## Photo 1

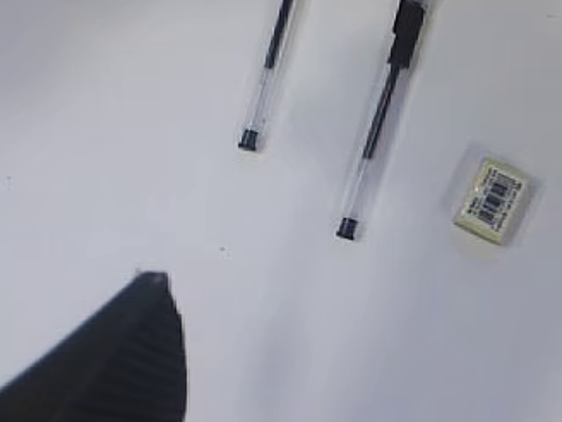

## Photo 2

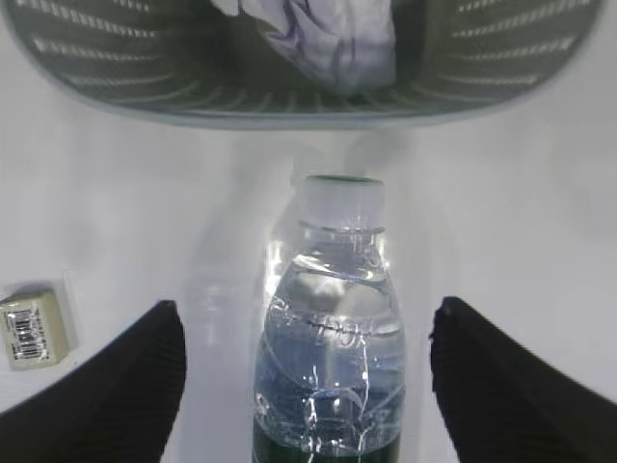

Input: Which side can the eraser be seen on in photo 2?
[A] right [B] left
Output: B
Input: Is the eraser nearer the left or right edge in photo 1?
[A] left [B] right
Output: B
